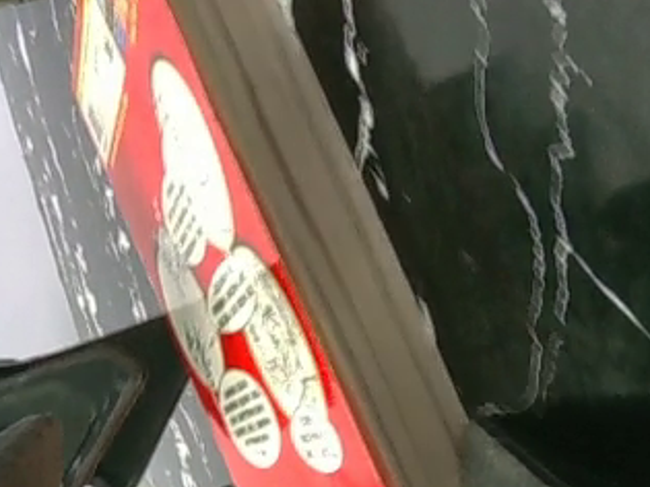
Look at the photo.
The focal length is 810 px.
<question>Of the spot at pixel (531, 242) and the spot at pixel (205, 281), is the latter farther from the camera? True or false?</question>
<answer>true</answer>
<question>Given the spot at pixel (5, 36) and the spot at pixel (601, 120), return the one closer to the camera. Tell me briefly.</question>
<answer>the spot at pixel (601, 120)</answer>
<question>From the camera, how far is the spot at pixel (430, 149) (inches)? Answer in a sentence.</question>
<answer>That's 5.4 inches.</answer>
<question>What's the z-distance of the spot at pixel (349, 13) from the camera (inches)? Answer in a sentence.</question>
<answer>It's 5.8 inches away.</answer>
<question>Find the depth of the spot at pixel (203, 62). Use inches. Tell me briefly.</question>
<answer>Maybe 6.3 inches.</answer>
